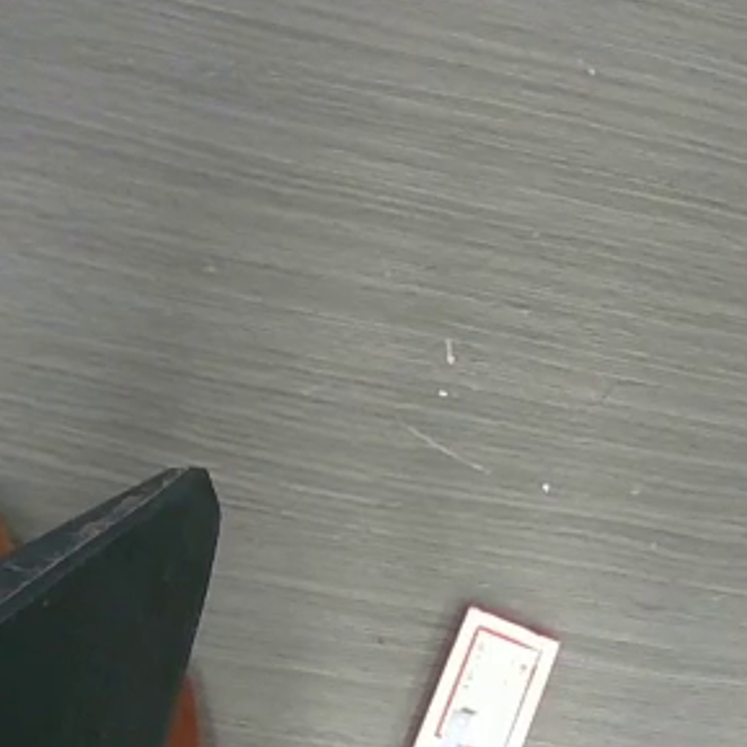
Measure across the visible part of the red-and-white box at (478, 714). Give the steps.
Physical span ≈ 3.7 cm
Endpoints: (432, 696), (526, 733)
Span in the image = √((526 - 432)² + (733 - 696)²) = 101 px
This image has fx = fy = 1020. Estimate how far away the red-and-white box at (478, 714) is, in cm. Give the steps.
Depth = focal length · physical span / span in the image = 1020 · 3.7 / 101 = 37.4 cm
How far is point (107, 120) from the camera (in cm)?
41.2
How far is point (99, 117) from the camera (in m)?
0.41
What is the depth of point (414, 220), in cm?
42.3
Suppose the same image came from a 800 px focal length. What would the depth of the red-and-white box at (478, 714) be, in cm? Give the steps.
Depth = focal length · physical span / span in the image = 800 · 3.7 / 101 = 29.3 cm
